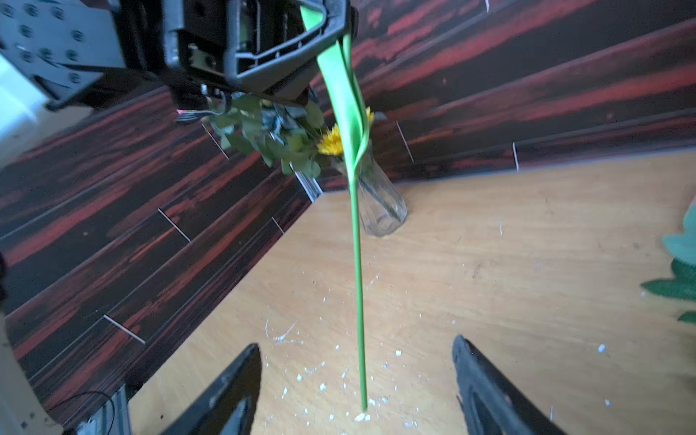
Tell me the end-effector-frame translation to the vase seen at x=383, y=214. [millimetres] Right by 62 mm, down by 141 mm, forward by 399 mm.
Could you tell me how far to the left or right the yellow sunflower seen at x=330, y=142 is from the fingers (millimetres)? Left by 44 mm.
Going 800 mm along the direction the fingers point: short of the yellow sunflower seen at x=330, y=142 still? No.
